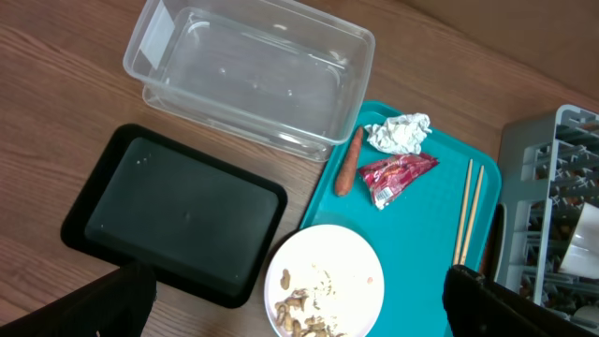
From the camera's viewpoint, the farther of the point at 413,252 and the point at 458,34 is the point at 458,34.
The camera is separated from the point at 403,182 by 50.9 centimeters.
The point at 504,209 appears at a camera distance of 51.6 centimeters.
